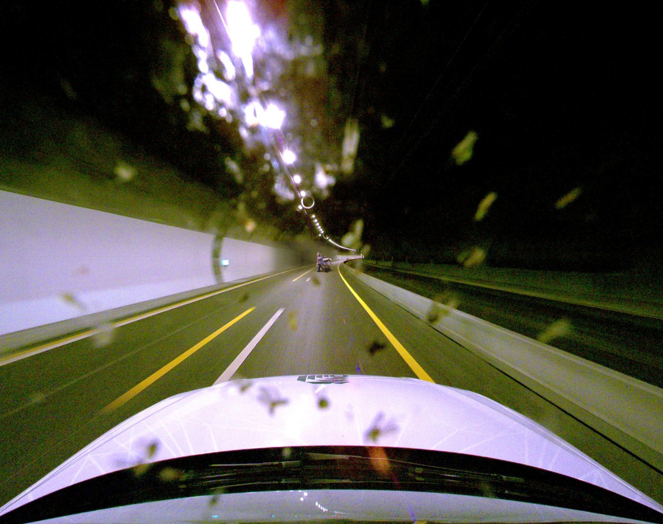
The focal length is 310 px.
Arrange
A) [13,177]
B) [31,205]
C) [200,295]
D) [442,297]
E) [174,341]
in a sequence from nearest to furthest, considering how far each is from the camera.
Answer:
[174,341], [13,177], [31,205], [442,297], [200,295]

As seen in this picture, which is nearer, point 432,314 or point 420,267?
point 432,314

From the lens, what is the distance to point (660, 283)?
31.0 ft

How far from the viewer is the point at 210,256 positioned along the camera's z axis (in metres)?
18.4

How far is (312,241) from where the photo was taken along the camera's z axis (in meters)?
74.4

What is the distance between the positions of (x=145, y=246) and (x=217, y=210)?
6.01 m

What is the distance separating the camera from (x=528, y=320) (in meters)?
7.56

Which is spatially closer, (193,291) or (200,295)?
(200,295)

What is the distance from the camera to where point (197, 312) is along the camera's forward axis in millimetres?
8771

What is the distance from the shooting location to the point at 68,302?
797 cm

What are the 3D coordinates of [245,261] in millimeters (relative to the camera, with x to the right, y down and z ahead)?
(-7433, -44, 26276)

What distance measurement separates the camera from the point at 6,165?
6.07 metres

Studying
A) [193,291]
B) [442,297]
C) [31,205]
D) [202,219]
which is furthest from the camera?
[202,219]

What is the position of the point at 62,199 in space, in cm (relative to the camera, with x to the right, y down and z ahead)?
(-692, -157, 765)

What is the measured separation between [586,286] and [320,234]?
60.8m

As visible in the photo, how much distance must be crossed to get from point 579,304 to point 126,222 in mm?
14845

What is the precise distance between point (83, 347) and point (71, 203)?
186 inches

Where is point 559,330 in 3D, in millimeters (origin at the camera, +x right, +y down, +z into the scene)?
(4596, 1357, 6525)

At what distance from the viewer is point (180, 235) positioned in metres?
14.4

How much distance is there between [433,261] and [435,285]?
1322 centimetres

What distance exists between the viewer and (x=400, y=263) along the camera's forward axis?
42.7m

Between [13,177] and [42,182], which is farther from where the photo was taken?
[42,182]

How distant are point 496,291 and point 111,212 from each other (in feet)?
48.4
